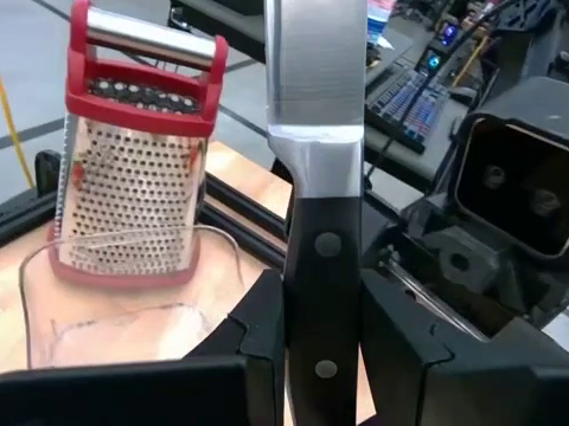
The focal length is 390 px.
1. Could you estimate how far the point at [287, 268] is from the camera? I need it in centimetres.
8.9
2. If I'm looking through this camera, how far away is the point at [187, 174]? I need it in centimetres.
34.4
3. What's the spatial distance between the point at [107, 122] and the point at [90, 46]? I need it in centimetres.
5.5
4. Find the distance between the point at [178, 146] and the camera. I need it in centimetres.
32.2
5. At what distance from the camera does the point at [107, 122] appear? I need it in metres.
0.287
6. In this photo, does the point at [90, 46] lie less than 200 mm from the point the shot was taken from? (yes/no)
No
